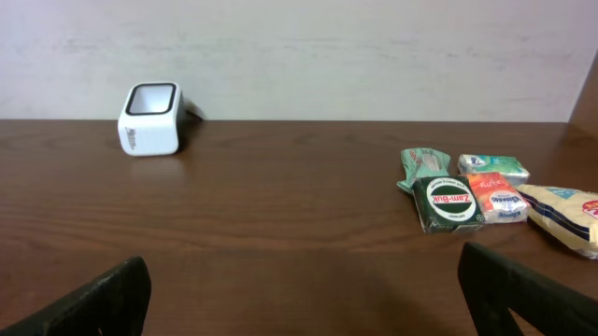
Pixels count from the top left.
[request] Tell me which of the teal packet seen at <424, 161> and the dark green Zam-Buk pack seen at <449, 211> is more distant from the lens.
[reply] The teal packet.
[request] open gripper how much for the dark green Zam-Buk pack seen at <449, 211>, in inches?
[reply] 2.5 inches.
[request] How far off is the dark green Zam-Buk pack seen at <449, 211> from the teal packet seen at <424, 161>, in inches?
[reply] 3.9 inches.
